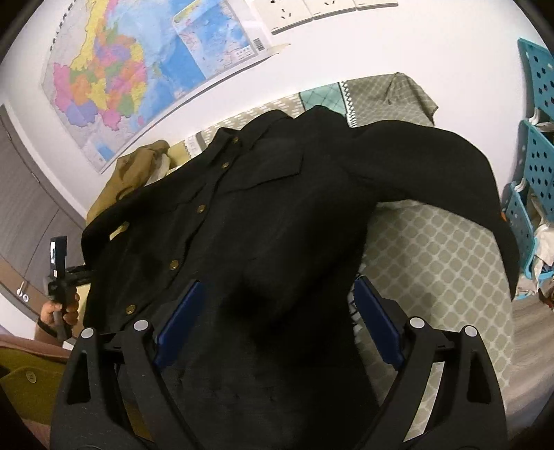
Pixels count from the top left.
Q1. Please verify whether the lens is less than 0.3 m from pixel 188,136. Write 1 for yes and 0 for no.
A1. 0

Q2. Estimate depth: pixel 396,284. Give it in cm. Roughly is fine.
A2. Approximately 13 cm

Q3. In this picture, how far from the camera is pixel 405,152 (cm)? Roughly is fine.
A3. Approximately 16 cm

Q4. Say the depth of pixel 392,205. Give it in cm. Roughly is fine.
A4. Approximately 17 cm

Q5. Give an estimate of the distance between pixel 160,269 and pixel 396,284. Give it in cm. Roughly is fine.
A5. Approximately 27 cm

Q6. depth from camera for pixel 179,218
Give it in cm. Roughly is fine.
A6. Approximately 32 cm

